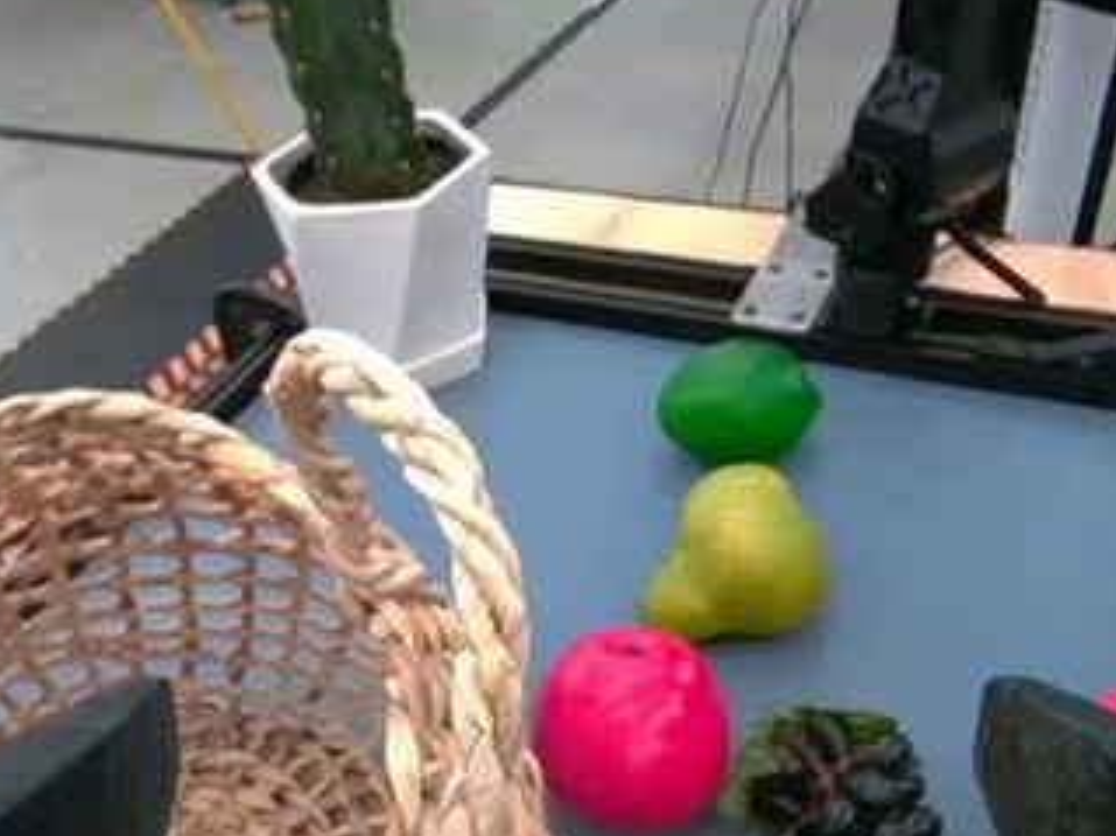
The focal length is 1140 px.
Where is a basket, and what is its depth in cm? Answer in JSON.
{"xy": [64, 547], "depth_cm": 44.8}
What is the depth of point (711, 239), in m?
0.838
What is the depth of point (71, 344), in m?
2.516
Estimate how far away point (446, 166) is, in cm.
70.5
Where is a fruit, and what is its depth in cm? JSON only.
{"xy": [732, 585], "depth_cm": 51.8}
